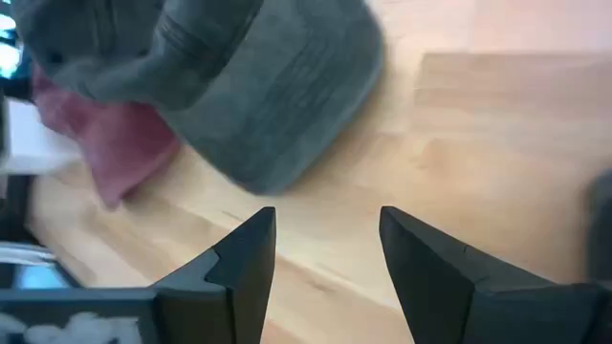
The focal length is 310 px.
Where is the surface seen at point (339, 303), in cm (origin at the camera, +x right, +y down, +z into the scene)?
(2.0, 7.6, 17.8)

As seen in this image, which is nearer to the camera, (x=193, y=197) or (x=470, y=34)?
(x=470, y=34)

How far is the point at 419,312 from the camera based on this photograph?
0.263 ft

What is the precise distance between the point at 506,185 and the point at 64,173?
0.491 metres

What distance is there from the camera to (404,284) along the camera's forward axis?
88mm

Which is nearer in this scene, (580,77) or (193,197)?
(580,77)

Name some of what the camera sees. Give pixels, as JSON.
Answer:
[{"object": "dark grey cap", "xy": [268, 86]}]

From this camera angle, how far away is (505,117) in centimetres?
13.4

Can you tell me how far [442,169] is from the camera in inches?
5.83

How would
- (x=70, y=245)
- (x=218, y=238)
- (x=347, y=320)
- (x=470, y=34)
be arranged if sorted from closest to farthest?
(x=470, y=34) → (x=347, y=320) → (x=218, y=238) → (x=70, y=245)

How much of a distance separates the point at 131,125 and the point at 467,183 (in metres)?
0.272

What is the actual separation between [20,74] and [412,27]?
54.6 centimetres

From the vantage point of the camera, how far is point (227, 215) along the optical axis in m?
0.233

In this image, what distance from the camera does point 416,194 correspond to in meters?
0.155

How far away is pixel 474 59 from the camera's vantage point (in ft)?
0.464

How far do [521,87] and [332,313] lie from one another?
150 millimetres

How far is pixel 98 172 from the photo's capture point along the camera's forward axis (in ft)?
0.953

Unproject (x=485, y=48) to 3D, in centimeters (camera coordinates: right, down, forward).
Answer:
(8.1, -5.6, 13.9)
